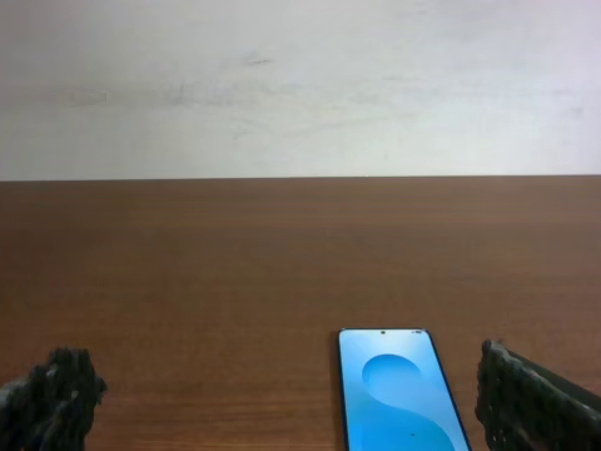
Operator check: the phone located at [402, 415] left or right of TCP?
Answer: Right.
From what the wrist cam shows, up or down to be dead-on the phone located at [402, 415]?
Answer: Down.
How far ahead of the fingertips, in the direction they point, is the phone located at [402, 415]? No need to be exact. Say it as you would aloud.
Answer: Eleven centimetres.
